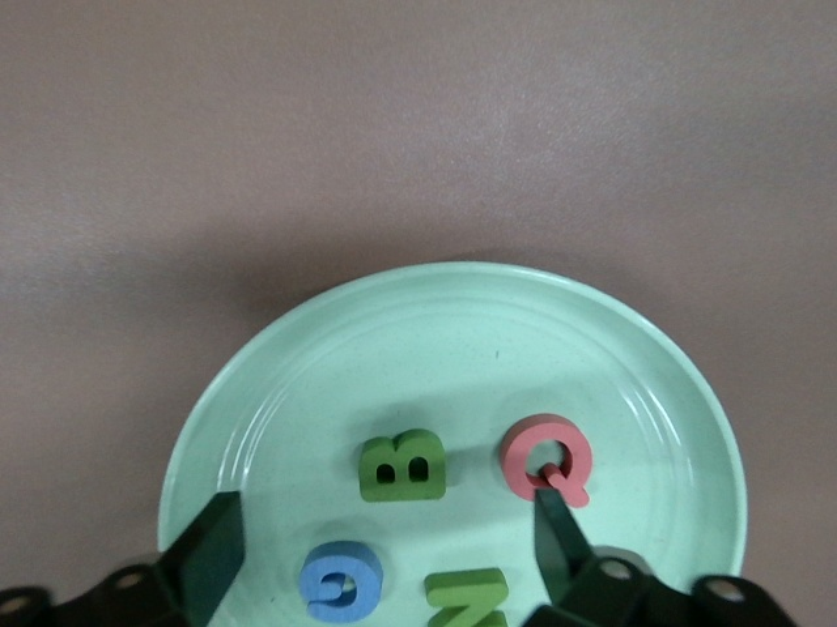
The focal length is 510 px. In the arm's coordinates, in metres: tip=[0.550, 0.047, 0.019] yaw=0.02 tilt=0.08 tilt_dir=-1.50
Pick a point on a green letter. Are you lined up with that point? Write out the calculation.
Green letter: at (402, 469)
Going straight down, the gripper lands at: (390, 476)
Error right in the picture ≈ 0.004 m
Error up in the picture ≈ 0.002 m
Picture right, in the arm's axes = (cos(yaw), sin(yaw)) = (cos(0.02), sin(0.02)) = (1.000, 0.020)
Picture up, in the arm's axes = (-sin(yaw), cos(yaw)) = (-0.020, 1.000)
Move = error right · picture right + error up · picture up = 0.004 · (1.000, 0.020) + 0.002 · (-0.020, 1.000) = (0.004, 0.002) m
New position = tip + move = (0.550, 0.047) + (0.004, 0.002) = (0.554, 0.049) m
Distance to move = √(0.004² + 0.002²) = 0.004 m
Lined up (within 0.02 m)? 0.004 < 0.02, so yes
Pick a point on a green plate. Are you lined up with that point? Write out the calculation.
Green plate: at (458, 352)
Going straight down, the gripper lands at: (390, 476)
Error right in the picture ≈ 0.025 m
Error up in the picture ≈ 0.043 m
Picture right, in the arm's axes = (cos(yaw), sin(yaw)) = (cos(0.02), sin(0.02)) = (1.000, 0.020)
Picture up, in the arm's axes = (-sin(yaw), cos(yaw)) = (-0.020, 1.000)
Move = error right · picture right + error up · picture up = 0.025 · (1.000, 0.020) + 0.043 · (-0.020, 1.000) = (0.024, 0.043) m
New position = tip + move = (0.550, 0.047) + (0.024, 0.043) = (0.574, 0.090) m
Distance to move = √(0.024² + 0.043²) = 0.049 m
Lined up (within 0.02 m)? 0.049 ≥ 0.02, so no
